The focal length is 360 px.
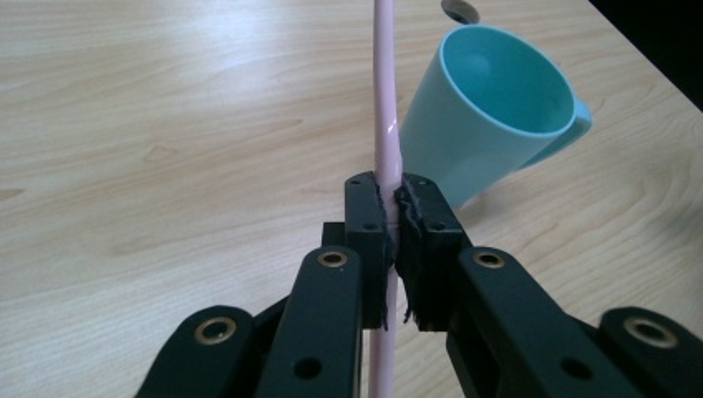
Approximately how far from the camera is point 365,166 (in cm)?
27.1

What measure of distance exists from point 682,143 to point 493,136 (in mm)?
387

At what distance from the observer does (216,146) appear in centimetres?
24.5

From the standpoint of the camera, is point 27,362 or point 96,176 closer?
point 27,362

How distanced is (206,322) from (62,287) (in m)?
0.175

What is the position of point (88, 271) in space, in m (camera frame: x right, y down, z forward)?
(-0.139, 0.038, 0.189)

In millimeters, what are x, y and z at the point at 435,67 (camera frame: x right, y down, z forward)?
(46, -73, 197)

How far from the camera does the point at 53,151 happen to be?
0.703ft

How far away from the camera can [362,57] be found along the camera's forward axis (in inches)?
13.03

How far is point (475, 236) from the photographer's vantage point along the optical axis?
0.268 meters

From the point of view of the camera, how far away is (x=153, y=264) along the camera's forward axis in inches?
7.84

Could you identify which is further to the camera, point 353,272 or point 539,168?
point 539,168

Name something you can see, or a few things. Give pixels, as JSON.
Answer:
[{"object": "pink handle", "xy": [385, 125]}]

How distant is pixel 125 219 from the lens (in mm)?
206

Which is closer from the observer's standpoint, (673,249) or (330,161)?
(330,161)

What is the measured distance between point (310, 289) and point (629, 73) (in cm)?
56.6

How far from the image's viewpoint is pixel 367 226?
81 millimetres

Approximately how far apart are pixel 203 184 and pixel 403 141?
13.4cm
